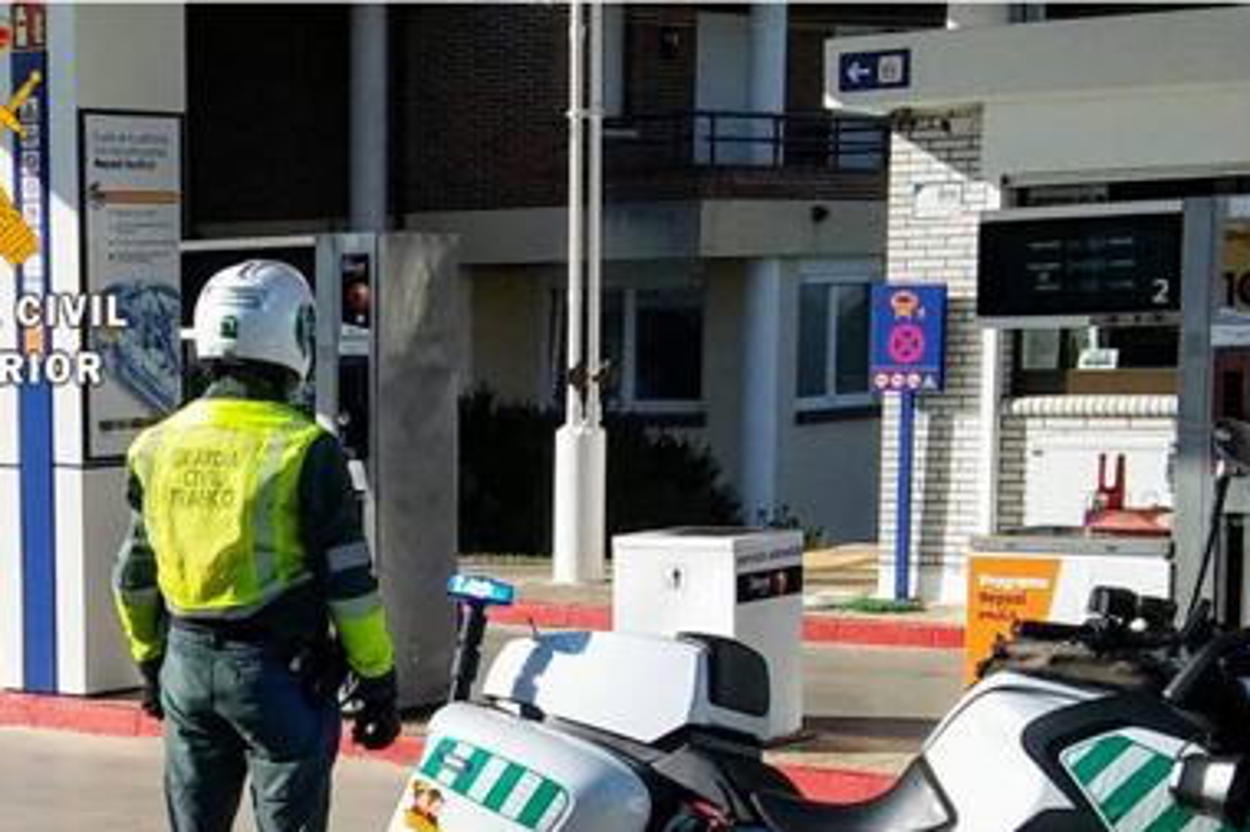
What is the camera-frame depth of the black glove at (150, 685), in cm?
646.9
